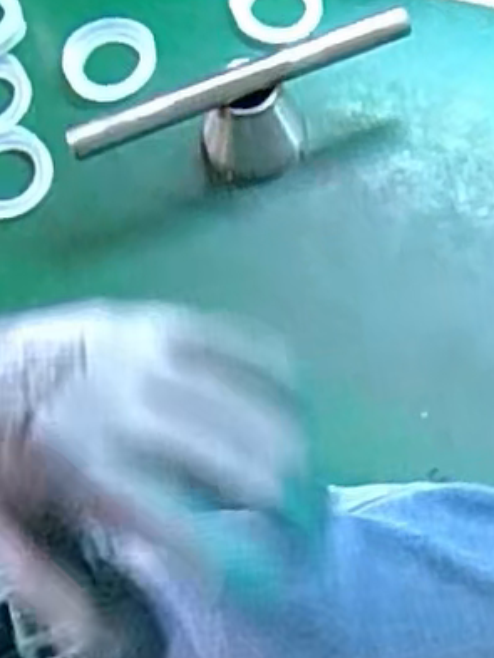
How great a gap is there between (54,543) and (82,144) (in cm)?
25.0

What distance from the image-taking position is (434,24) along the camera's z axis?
2.135 ft

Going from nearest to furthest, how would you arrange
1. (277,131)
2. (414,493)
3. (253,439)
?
(253,439) → (414,493) → (277,131)

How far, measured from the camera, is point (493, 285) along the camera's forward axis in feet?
1.888

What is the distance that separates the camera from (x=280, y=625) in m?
0.397

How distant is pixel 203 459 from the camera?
36.9 cm

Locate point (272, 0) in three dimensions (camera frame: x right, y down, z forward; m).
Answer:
(0.016, -0.214, 0.667)

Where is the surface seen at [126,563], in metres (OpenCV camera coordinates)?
(-0.043, 0.083, 0.390)

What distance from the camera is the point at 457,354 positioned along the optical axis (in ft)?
1.841

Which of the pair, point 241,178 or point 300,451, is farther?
point 241,178

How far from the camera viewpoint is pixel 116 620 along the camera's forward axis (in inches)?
16.05

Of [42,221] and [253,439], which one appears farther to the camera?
[42,221]

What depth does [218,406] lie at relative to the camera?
0.382 metres

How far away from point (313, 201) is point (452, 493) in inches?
9.07

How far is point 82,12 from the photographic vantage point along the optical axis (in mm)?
681

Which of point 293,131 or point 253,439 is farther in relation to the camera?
point 293,131

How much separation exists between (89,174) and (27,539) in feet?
0.934

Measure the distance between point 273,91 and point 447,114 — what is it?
11.4 centimetres

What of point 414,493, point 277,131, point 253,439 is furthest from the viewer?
point 277,131

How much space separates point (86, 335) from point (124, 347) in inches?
0.65

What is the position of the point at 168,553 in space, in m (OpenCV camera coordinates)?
(-0.028, 0.078, 0.385)

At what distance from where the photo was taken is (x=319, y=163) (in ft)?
2.037

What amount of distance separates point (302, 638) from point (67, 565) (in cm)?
8.9
